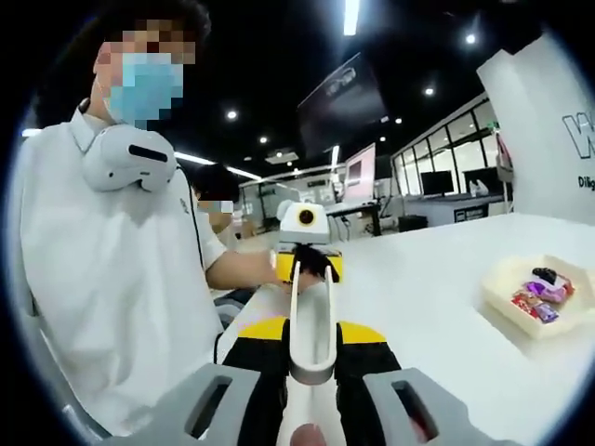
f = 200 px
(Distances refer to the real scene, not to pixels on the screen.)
The spot at pixel (423,136) and the spot at pixel (144,282) are 19.8 feet apart.
The spot at pixel (454,181) is at a depth of 12.0 feet.
In camera coordinates, the spot at pixel (423,136) has a depth of 14.3 feet.
For the spot at pixel (215,134) versus the spot at pixel (451,210), closer to the camera is the spot at pixel (451,210).
The depth of the spot at pixel (158,331) is 0.5 feet.
